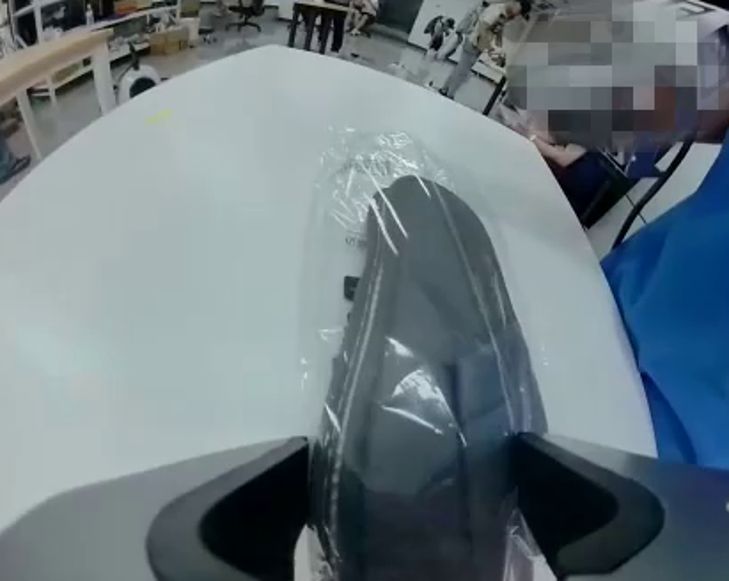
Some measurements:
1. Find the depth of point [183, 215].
Seen from the camera, point [183, 215] lies at a depth of 187 millimetres.
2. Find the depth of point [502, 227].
Seen from the camera, point [502, 227] lies at a depth of 273 millimetres.
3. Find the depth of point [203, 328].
Seen from the camera, point [203, 328] lies at a depth of 144 millimetres.
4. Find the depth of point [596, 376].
Seen from the camera, point [596, 376] lies at a depth of 185 millimetres.
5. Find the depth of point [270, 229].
Seen from the camera, point [270, 229] lies at a depth of 196 millimetres.
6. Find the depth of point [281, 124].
Seen from the camera, point [281, 124] lies at a depth of 288 millimetres.
